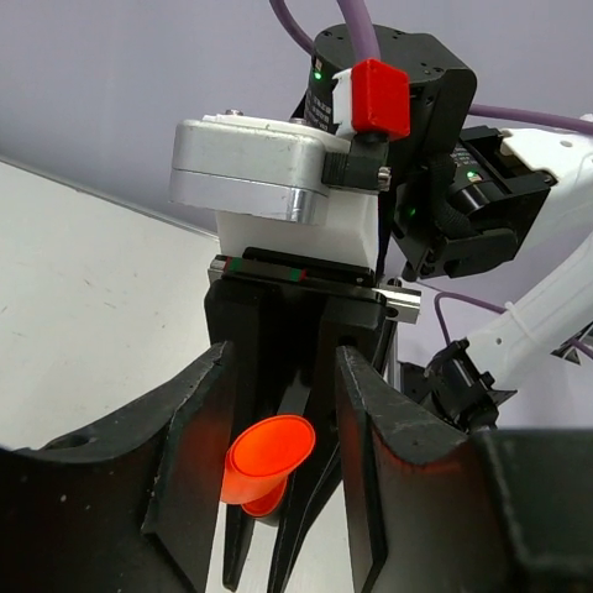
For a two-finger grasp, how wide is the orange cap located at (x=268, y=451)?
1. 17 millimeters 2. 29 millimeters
1. 17 millimeters
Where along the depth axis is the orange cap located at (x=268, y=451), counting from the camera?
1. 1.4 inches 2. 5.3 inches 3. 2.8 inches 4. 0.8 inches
2. 5.3 inches
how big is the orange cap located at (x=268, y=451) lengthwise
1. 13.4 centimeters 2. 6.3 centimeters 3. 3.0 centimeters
3. 3.0 centimeters
